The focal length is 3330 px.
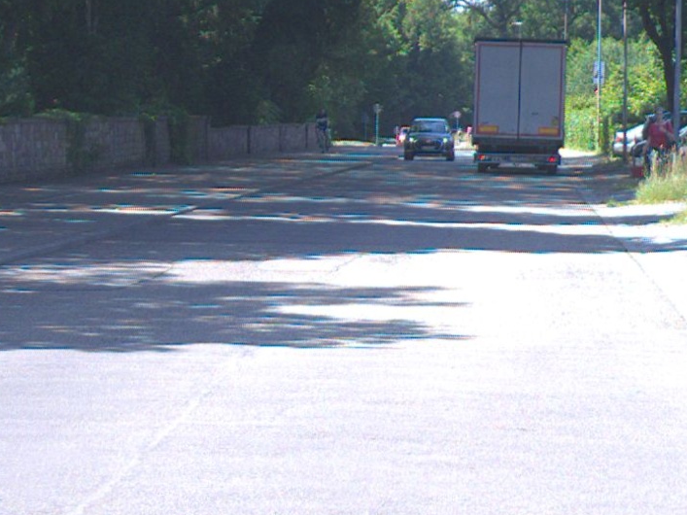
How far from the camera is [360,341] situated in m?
23.4

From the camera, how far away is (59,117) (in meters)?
66.2

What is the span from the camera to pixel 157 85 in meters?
79.7

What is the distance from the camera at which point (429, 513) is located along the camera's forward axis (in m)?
12.7

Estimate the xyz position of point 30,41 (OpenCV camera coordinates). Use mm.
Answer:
(-6424, -4409, 68691)

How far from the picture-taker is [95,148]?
233ft

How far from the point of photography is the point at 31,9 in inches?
2731

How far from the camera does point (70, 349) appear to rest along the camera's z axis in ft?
72.9

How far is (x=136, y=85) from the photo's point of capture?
79.7m

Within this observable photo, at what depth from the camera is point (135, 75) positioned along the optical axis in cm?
7913
